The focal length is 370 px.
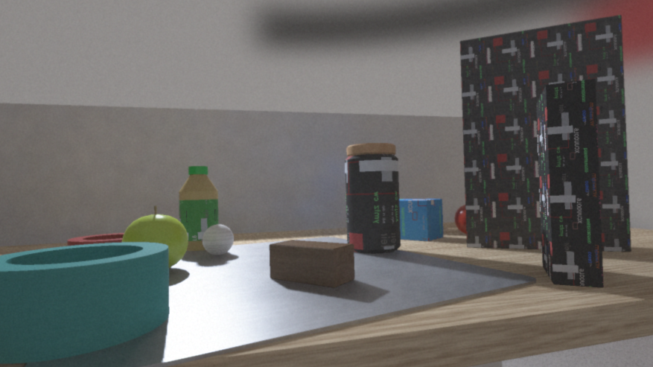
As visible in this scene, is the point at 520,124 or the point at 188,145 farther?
the point at 188,145

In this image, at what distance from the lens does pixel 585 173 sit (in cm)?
31.7

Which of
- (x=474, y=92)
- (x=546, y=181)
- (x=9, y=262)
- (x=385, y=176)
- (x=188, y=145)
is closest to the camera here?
(x=9, y=262)

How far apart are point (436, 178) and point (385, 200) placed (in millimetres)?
615

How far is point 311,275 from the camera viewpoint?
33.6 cm

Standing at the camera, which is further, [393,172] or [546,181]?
[393,172]

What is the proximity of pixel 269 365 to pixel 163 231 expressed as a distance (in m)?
0.250

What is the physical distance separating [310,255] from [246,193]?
0.609m

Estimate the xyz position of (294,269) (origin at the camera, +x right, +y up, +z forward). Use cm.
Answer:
(-3.0, -8.2, 34.7)

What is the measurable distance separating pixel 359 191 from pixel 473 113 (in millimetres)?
210

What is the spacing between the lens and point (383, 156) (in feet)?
1.620

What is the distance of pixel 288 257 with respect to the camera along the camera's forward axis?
1.154 feet

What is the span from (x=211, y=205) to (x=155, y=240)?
186mm

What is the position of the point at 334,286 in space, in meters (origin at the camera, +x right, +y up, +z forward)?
(0.007, -0.090, 0.322)

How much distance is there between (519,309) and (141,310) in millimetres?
255

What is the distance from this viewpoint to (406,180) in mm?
1033

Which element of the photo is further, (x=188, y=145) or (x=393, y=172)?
(x=188, y=145)

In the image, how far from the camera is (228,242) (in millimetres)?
506

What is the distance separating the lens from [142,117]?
85.9 centimetres

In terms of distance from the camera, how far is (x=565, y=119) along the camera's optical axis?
0.324m

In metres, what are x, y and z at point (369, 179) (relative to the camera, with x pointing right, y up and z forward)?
(0.058, 0.006, 0.491)

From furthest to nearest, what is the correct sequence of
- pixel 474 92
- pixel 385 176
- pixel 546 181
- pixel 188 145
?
pixel 188 145 → pixel 474 92 → pixel 385 176 → pixel 546 181

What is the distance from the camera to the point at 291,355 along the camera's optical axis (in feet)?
0.672
